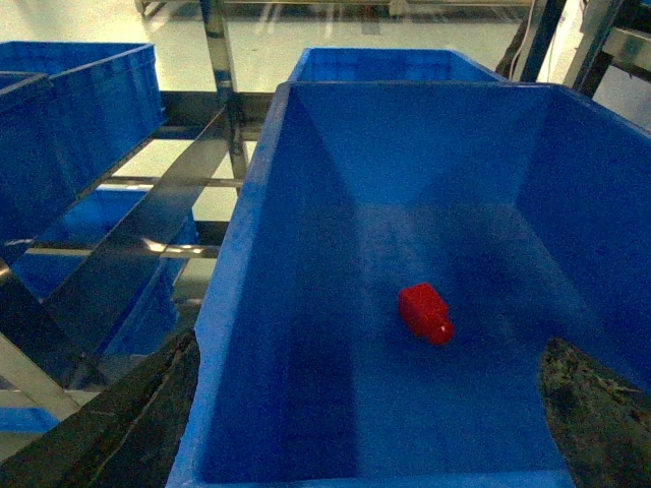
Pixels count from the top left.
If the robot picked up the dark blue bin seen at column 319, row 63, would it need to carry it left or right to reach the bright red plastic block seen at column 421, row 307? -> right
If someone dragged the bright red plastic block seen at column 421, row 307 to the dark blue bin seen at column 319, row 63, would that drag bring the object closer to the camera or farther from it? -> farther
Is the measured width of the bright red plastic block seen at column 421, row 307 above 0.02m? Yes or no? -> Yes.
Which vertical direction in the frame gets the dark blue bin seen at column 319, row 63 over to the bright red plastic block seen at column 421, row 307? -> down
